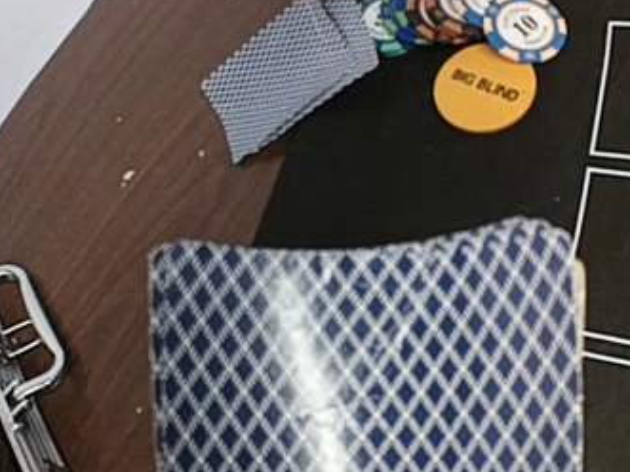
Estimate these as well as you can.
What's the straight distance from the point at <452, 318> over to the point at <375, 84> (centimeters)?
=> roughly 24.9 cm
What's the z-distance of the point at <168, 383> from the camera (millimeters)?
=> Close to 78 mm.
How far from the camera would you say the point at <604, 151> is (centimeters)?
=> 24.8 cm from the camera.
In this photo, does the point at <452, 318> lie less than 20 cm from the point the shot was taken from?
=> yes
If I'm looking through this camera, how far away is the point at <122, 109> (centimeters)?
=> Somewhere near 40.3 cm.
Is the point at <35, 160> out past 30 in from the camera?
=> no
